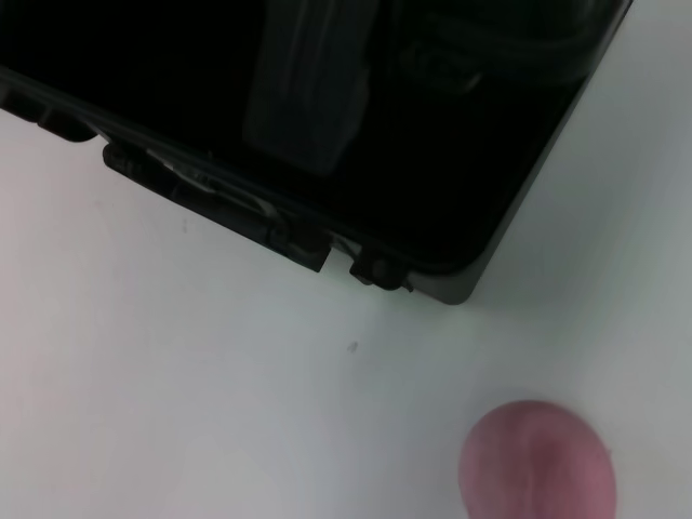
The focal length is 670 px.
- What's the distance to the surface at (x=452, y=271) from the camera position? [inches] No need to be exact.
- 9 inches.
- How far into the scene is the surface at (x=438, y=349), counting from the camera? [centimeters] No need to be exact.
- 32 centimeters.
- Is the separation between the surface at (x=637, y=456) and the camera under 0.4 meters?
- Yes.
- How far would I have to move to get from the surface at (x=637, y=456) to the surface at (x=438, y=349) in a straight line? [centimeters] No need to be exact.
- 10 centimeters.
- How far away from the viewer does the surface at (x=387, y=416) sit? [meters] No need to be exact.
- 0.32 meters.
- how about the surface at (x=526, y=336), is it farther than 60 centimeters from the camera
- No.
